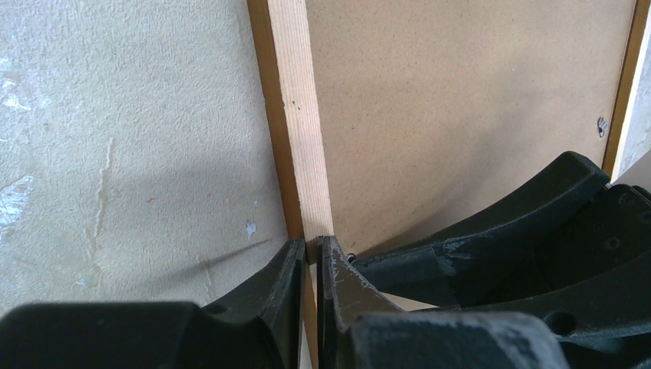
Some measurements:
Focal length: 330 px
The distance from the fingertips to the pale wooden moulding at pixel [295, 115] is 2.2 in.
